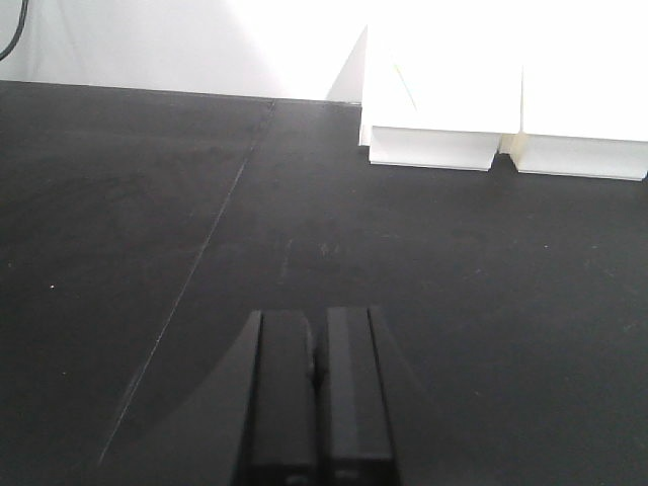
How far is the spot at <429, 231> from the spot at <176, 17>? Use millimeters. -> 478 millimeters
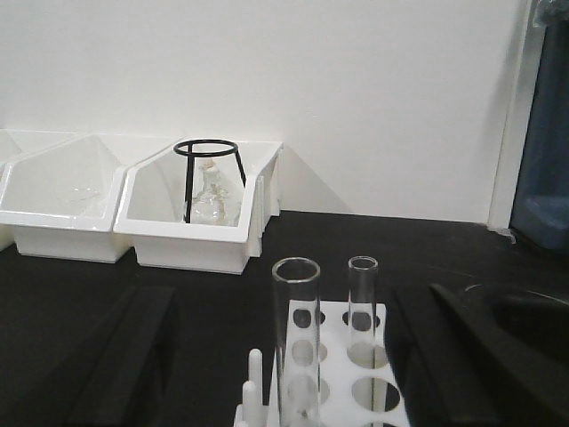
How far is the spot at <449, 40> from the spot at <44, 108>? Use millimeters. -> 622 millimeters
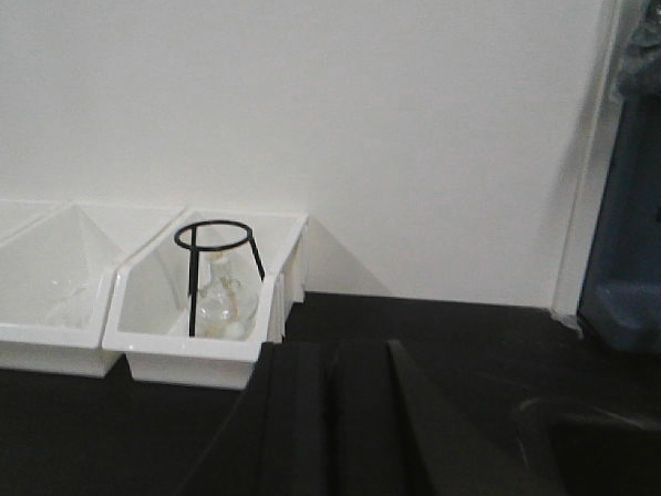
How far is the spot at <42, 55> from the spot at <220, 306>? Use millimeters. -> 371 millimeters
